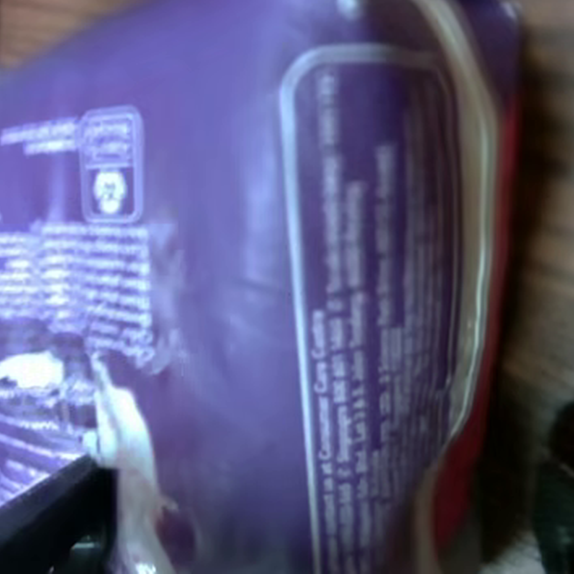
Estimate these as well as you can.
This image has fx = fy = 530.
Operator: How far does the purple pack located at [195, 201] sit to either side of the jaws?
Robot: 0.014 metres to the left
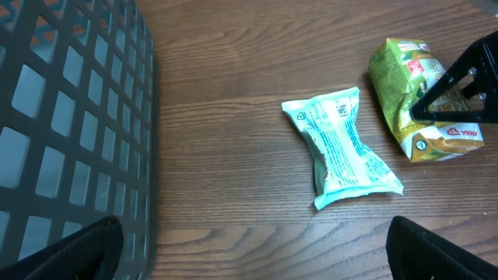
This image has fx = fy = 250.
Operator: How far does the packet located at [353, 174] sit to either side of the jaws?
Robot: 0.097 metres to the right
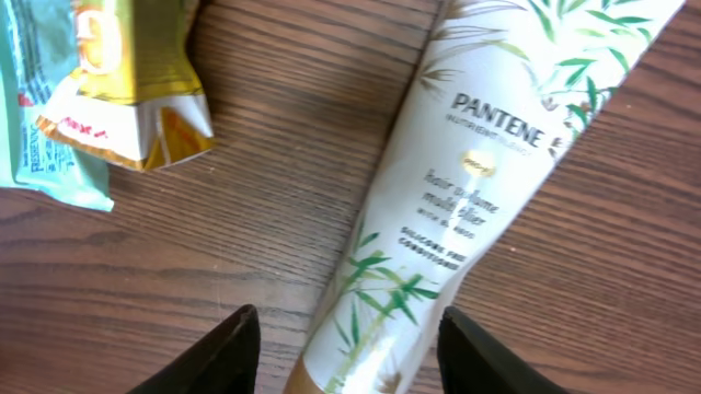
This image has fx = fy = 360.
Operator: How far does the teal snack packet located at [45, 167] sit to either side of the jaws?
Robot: 0.125 metres to the left
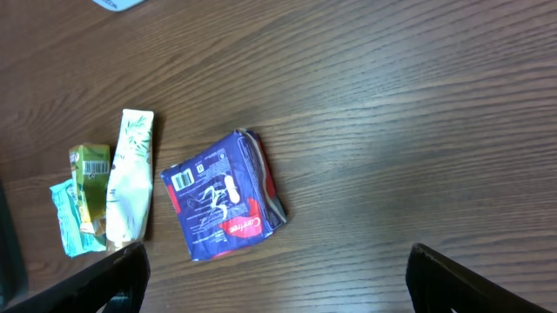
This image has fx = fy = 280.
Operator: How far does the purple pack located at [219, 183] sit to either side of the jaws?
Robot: 0.064 metres to the left
